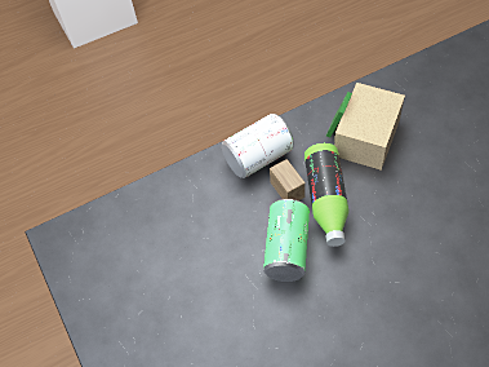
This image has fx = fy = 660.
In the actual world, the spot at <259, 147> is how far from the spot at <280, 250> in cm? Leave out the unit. 20
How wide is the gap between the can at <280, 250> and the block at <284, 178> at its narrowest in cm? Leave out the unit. 2
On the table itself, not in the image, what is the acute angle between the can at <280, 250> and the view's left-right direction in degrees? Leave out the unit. 84
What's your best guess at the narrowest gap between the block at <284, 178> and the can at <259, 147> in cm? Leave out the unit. 2
